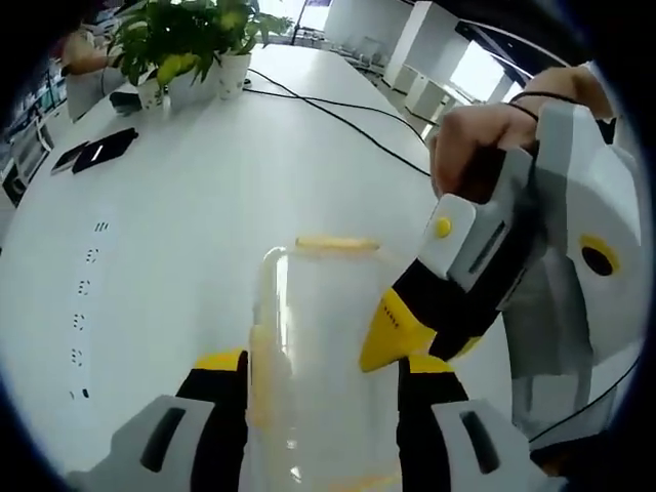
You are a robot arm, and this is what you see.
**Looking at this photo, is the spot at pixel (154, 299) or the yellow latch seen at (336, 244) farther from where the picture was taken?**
the yellow latch seen at (336, 244)

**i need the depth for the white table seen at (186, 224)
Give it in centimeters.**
20.7 centimeters

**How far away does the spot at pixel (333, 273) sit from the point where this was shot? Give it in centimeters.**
22.6 centimeters

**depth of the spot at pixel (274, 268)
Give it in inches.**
8.3 inches

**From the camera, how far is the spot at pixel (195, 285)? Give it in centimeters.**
18.1 centimeters

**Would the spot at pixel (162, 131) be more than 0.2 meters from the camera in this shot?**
yes

